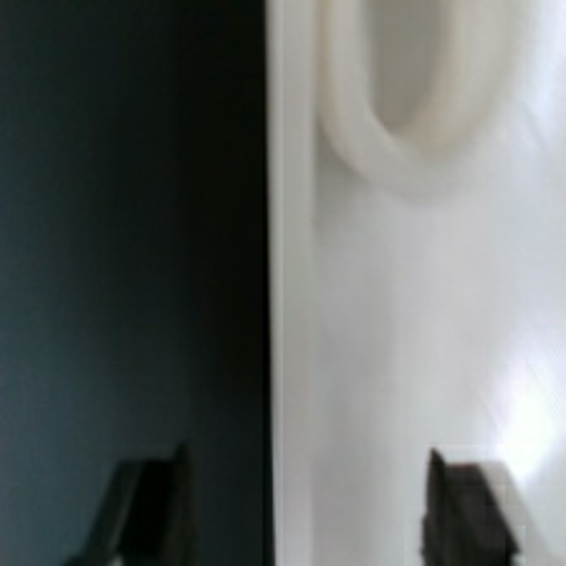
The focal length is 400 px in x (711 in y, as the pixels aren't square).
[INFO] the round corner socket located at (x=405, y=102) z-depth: 101 mm.
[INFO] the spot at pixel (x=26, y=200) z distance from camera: 97 mm.
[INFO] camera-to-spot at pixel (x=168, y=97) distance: 96 mm.
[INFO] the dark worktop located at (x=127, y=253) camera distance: 101 mm.
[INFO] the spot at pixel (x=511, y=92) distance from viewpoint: 101 mm.
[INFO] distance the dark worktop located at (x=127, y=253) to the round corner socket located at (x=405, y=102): 73 mm.
